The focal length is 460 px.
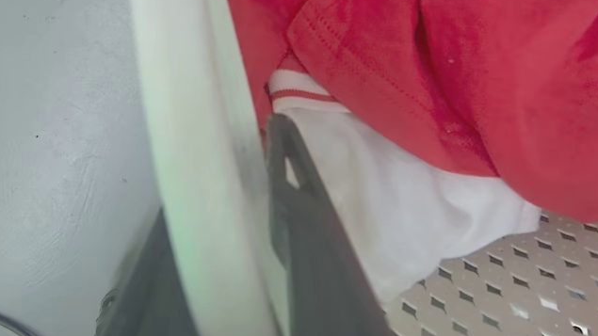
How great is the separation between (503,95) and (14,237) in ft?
1.31

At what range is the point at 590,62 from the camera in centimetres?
20.9

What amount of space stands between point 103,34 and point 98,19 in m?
0.01

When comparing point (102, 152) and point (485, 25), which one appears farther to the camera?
point (102, 152)

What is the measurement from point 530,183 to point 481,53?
0.204 ft

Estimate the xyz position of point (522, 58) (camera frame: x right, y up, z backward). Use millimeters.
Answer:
(91, 45, -191)

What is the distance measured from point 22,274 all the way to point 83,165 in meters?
0.12

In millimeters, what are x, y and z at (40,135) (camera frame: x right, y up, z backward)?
(-219, 27, -372)

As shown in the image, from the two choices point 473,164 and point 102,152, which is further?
point 102,152

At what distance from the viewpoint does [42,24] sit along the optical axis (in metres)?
0.35

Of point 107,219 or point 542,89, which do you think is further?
point 107,219

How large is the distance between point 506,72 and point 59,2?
0.33 metres

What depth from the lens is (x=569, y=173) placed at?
0.21 m

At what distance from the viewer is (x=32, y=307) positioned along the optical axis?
41.5 cm

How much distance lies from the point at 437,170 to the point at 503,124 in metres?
0.04

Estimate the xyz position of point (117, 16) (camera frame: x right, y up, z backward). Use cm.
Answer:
(-14.7, 12.1, -34.9)

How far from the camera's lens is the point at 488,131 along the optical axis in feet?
0.65

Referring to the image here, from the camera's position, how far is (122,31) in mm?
351

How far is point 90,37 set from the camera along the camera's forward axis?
35.2cm

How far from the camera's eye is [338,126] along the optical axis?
0.21 meters

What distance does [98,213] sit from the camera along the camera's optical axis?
39.6cm
